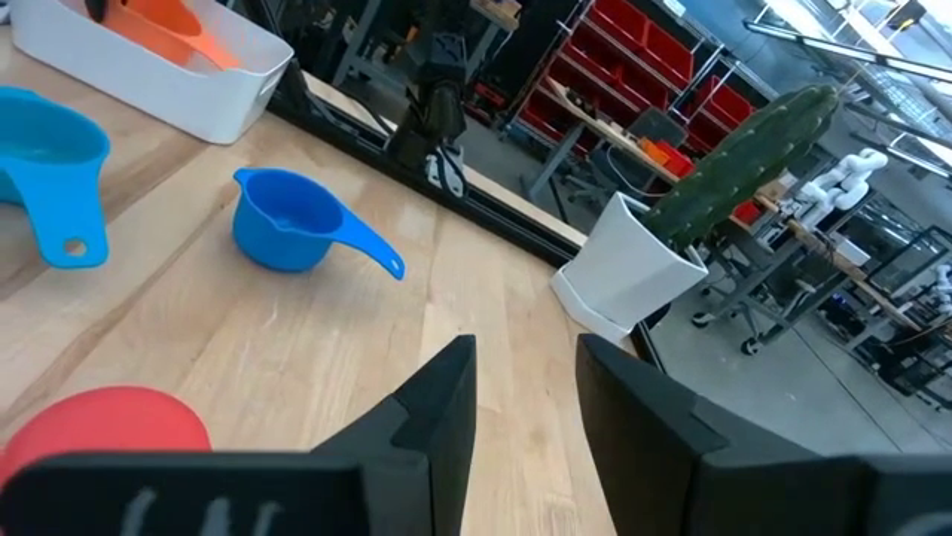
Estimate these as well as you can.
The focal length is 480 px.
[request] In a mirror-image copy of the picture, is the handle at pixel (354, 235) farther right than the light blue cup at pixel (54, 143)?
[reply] no
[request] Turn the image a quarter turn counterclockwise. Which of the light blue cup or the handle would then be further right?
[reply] the handle
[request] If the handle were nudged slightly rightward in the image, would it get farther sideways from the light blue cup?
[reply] yes
